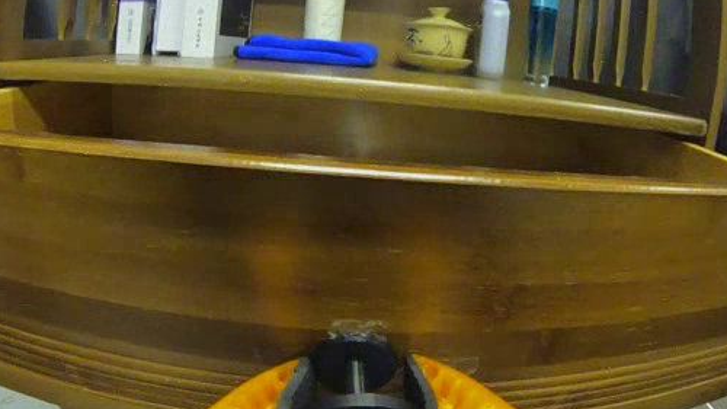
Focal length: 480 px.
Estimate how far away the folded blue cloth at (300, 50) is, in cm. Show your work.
Real size: about 14.3 cm
Edge pixels: (239, 46), (377, 56)
Apparent size = sqrt((377 - 239)^2 + (56 - 46)^2) = 138 px
Distance = focal length * real size / apparent size = 480 * 14.3 / 138 = 49.7 cm
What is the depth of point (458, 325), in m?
0.143
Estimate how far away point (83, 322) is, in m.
0.141
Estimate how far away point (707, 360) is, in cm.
15.5
